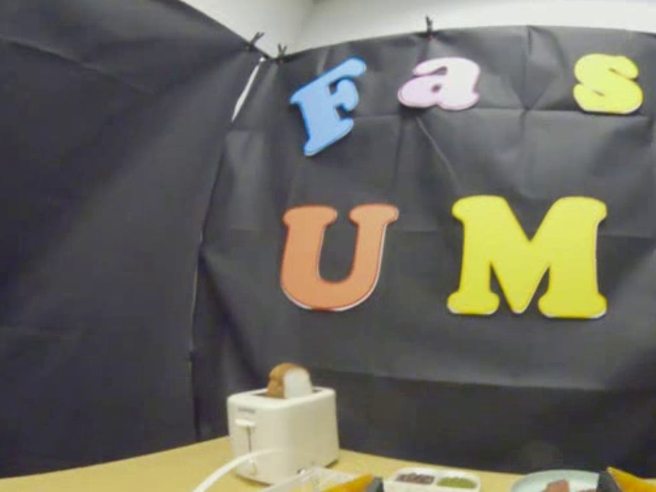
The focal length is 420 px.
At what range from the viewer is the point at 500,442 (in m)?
0.74

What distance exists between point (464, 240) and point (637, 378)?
52.2 centimetres

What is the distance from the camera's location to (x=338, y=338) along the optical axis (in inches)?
39.25

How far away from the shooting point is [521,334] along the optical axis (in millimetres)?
796

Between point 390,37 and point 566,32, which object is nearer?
point 566,32

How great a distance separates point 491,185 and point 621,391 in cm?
61.2

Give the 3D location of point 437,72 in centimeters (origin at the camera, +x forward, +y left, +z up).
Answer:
(109.6, -26.0, 58.0)

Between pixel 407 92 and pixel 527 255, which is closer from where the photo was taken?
pixel 527 255

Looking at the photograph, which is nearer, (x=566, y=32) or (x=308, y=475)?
(x=308, y=475)

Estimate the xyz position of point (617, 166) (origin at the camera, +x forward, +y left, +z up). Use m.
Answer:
(0.794, -0.635, 0.241)

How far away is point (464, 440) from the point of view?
0.78m

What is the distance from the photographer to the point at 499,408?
76.7cm

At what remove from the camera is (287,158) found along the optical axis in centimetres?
122.1

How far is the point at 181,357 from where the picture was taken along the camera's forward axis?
1113mm

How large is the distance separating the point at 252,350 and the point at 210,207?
1.610 ft

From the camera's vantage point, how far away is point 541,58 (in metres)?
0.97

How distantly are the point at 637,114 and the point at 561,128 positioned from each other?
8.26 inches

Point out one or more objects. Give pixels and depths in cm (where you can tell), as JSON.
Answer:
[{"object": "white toaster", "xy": [284, 424], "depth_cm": 62.6}, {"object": "small divided dish", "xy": [434, 482]}]
